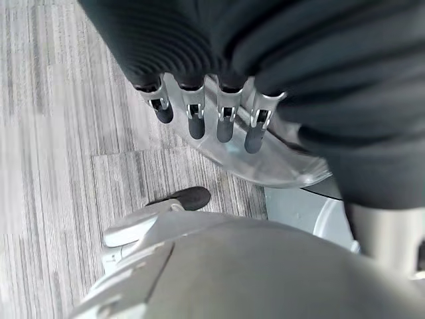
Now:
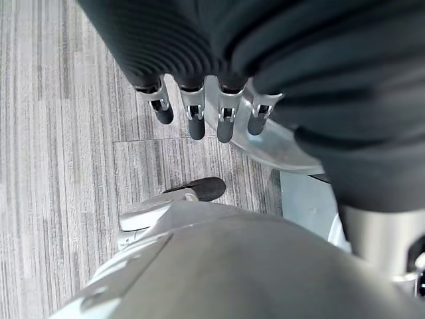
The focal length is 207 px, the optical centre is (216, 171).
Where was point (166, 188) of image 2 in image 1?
[149, 200]
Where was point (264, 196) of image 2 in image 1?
[249, 202]
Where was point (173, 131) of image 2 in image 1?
[154, 142]
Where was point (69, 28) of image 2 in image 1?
[41, 41]
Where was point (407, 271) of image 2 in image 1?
moved
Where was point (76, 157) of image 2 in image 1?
[52, 173]
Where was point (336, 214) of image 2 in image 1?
[315, 219]
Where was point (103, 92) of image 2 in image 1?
[80, 105]
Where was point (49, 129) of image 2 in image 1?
[23, 145]
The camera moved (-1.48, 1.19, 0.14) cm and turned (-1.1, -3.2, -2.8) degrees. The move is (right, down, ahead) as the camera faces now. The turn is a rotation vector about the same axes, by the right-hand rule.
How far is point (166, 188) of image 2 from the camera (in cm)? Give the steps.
In image 1: (149, 200)
Lens distortion: small
With the camera's turn undone = (149, 200) rotated by (1.1, 3.2, 2.8) degrees = (160, 193)
Disparity in x = 160 - 166 = -6 px, too small to triangulate
Depth by eye: about 56.5 cm
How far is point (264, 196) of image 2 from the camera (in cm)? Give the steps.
In image 1: (249, 202)
Lens distortion: small
With the camera's turn undone = (249, 202) rotated by (1.1, 3.2, 2.8) degrees = (259, 200)
Disparity in x = 259 - 264 = -5 px, too small to triangulate
Depth by eye: about 59.6 cm
